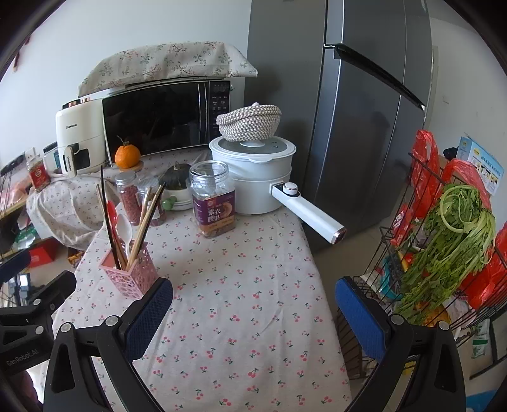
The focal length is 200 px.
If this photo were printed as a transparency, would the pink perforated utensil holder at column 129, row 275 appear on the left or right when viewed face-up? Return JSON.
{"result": "left"}

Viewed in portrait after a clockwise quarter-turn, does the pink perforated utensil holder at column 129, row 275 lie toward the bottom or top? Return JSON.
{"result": "top"}

